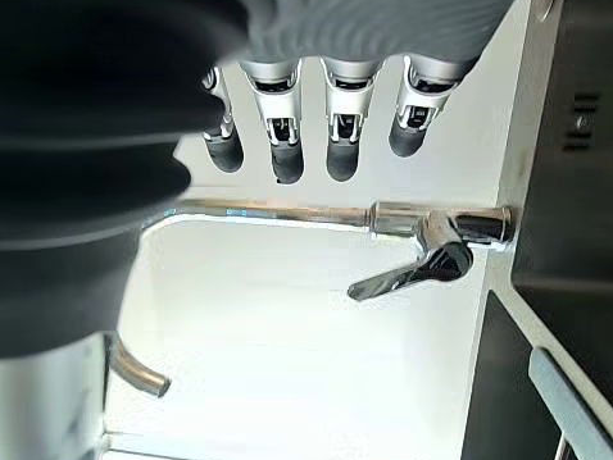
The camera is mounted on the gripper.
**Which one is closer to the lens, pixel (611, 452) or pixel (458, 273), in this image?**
pixel (611, 452)

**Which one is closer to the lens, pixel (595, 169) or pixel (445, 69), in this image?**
pixel (445, 69)

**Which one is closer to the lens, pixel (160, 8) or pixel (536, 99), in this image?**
pixel (160, 8)

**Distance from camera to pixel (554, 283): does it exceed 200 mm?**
yes

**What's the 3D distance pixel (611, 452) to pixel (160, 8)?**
approx. 274 mm

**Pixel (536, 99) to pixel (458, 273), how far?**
approx. 160 mm

